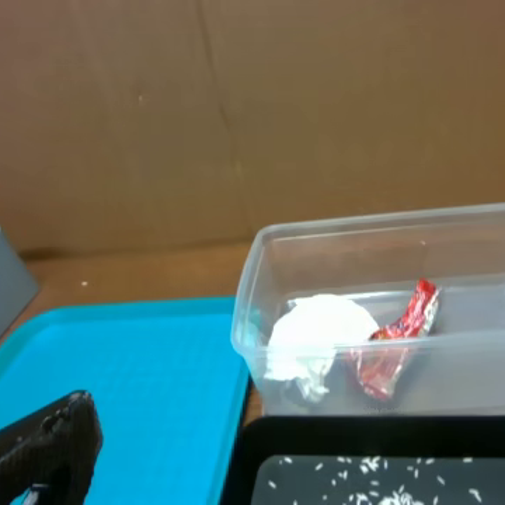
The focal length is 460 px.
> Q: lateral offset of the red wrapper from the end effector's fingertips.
For the fingers to line up with the red wrapper, the hand should shift 47 mm to the right.
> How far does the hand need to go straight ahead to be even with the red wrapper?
In the pointing direction, the distance still to close between the jaws and the red wrapper is 203 mm.
